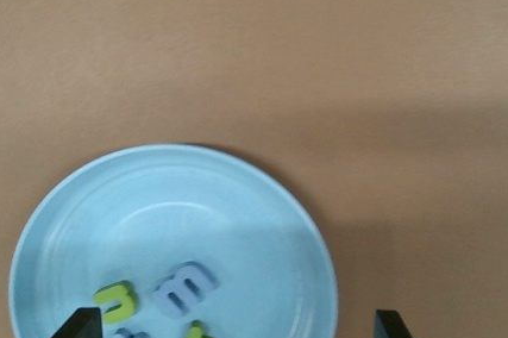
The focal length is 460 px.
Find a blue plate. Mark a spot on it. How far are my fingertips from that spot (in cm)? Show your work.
Where the fingertips would meet: pixel (237, 335), depth ≈ 16.4 cm
Blue plate: pixel (148, 214), depth ≈ 29.4 cm
Forward = object depth - fingertip depth = 29.4 - 16.4 = 13.0 cm
Right of the fingertips ≈ -6.5 cm
Down from the fingertips ≈ -2.8 cm
Straight-line distance = sqrt(forward^2 + right^2 + down^2) = sqrt(13.0^2 + (-6.5)^2 + (-2.8)^2) = 14.8 cm
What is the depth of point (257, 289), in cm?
30.0
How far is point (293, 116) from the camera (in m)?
0.290
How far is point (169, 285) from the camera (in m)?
0.293
